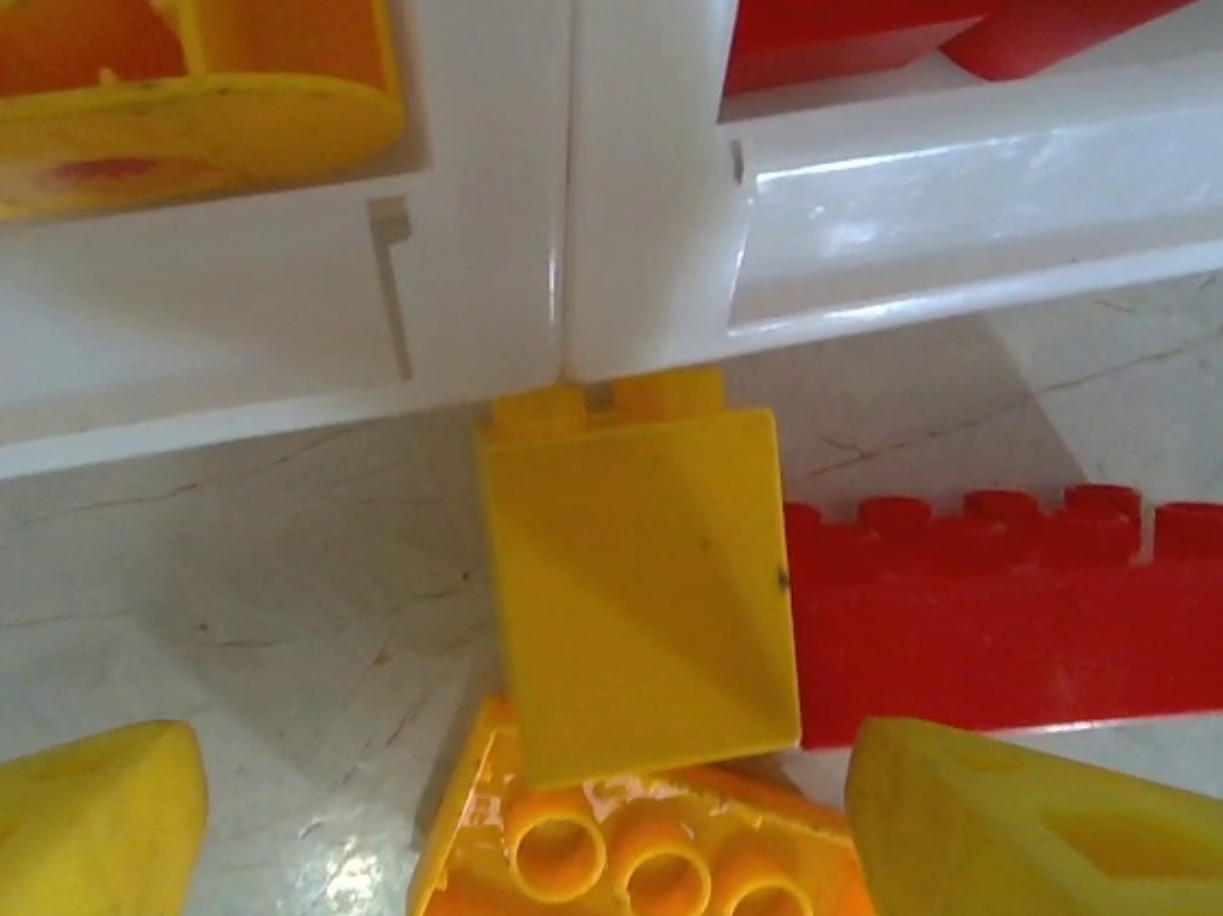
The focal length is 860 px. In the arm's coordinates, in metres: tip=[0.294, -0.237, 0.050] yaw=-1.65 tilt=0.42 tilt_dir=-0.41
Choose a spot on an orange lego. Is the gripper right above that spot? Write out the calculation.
Orange lego: pixel (639, 873)
Where the gripper would land: (524, 767)
Gap right in the picture ≈ 0.019 m
Gap up in the picture ≈ -0.026 m
Picture right, in the arm's axes = (cos(yaw), sin(yaw)) = (cos(-1.65), sin(-1.65)) = (-0.079, -0.997)
Picture up, in the arm's axes = (-sin(yaw), cos(yaw)) = (0.997, -0.079)
Move = gap right × picture right + gap up × picture up = 0.019 × (-0.079, -0.997) + (-0.026) × (0.997, -0.079) = (-0.027, -0.017) m
Target = tip + move = (0.294, -0.237) + (-0.027, -0.017) = (0.267, -0.254) m
Length of the move = √((-0.027)² + (-0.017)²) = 0.032 m
Lined up (within 0.02 m)? 0.032 ≥ 0.02, so no
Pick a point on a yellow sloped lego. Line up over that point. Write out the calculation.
Yellow sloped lego: pixel (639, 592)
Where the gripper would land: (524, 767)
Gap right in the picture ≈ 0.014 m
Gap up in the picture ≈ 0.019 m
Picture right, in the arm's axes = (cos(yaw), sin(yaw)) = (cos(-1.65), sin(-1.65)) = (-0.079, -0.997)
Picture up, in the arm's axes = (-sin(yaw), cos(yaw)) = (0.997, -0.079)
Move = gap right × picture right + gap up × picture up = 0.014 × (-0.079, -0.997) + 0.019 × (0.997, -0.079) = (0.018, -0.015) m
Target = tip + move = (0.294, -0.237) + (0.018, -0.015) = (0.312, -0.252) m
Length of the move = √(0.018² + (-0.015)²) = 0.023 m
Already lined up (within 0.02 m)? 0.023 ≥ 0.02, so no
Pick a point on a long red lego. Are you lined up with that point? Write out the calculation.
Long red lego: pixel (1008, 613)
Where the gripper would land: (524, 767)
Gap right in the picture ≈ 0.056 m
Gap up in the picture ≈ 0.014 m
Picture right, in the arm's axes = (cos(yaw), sin(yaw)) = (cos(-1.65), sin(-1.65)) = (-0.079, -0.997)
Picture up, in the arm's axes = (-sin(yaw), cos(yaw)) = (0.997, -0.079)
Move = gap right × picture right + gap up × picture up = 0.056 × (-0.079, -0.997) + 0.014 × (0.997, -0.079) = (0.010, -0.057) m
Target = tip + move = (0.294, -0.237) + (0.010, -0.057) = (0.304, -0.294) m
Length of the move = √(0.010² + (-0.057)²) = 0.058 m
Lined up (within 0.02 m)? 0.058 ≥ 0.02, so no
